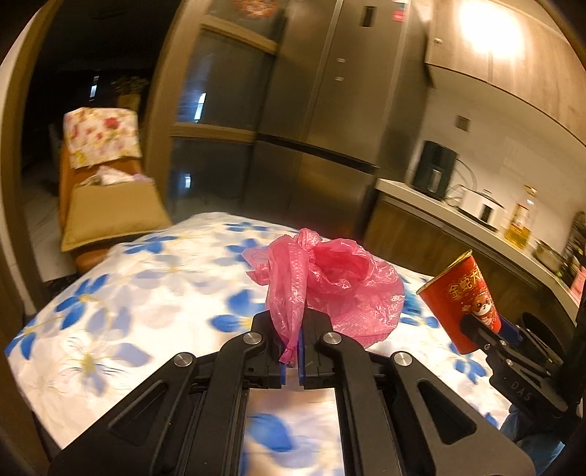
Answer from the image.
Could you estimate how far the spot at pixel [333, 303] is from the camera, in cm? Approximately 13 centimeters.
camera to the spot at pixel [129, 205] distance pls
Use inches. Approximately 25 inches.
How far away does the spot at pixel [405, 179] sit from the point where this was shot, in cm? Approximately 131 centimeters.
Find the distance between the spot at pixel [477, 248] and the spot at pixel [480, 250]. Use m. Approximately 0.02 meters.
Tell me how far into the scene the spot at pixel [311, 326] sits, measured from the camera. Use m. Approximately 0.09 meters.
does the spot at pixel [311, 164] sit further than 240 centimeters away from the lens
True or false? False.
